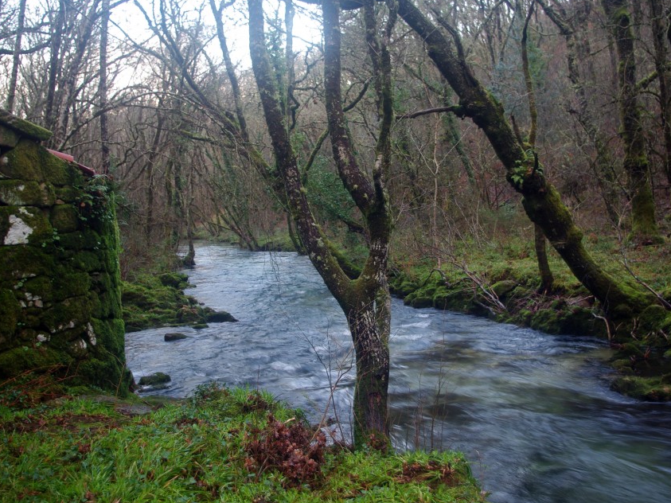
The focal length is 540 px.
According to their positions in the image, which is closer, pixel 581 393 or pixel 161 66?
pixel 581 393

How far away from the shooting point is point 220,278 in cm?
2212

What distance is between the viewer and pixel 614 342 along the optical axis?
9839 mm

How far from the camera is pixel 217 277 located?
2238cm

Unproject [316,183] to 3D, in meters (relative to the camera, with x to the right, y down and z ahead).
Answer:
(-0.59, -2.14, 16.83)

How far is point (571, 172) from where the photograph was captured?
62.0 feet

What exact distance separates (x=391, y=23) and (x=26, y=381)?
5.74 metres

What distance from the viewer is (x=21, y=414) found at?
489cm

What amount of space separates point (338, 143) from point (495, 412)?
172 inches

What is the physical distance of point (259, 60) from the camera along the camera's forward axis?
684 centimetres

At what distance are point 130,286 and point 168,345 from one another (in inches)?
189

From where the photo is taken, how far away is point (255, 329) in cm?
1328

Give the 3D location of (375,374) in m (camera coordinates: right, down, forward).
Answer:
(0.43, 1.32, 5.77)

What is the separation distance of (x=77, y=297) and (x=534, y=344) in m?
8.62

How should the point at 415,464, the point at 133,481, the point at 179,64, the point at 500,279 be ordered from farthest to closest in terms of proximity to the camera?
the point at 500,279 → the point at 179,64 → the point at 415,464 → the point at 133,481

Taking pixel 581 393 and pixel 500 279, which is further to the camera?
pixel 500 279

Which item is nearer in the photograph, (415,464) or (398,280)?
(415,464)

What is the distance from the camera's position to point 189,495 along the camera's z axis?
11.9 ft

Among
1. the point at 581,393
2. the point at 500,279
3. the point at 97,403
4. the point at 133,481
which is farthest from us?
the point at 500,279

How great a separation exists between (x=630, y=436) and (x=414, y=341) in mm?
5614

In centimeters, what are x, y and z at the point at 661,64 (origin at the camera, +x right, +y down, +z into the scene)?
(728, -417, 1182)

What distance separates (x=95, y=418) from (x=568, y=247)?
26.1 ft

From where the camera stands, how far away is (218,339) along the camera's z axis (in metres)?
12.2
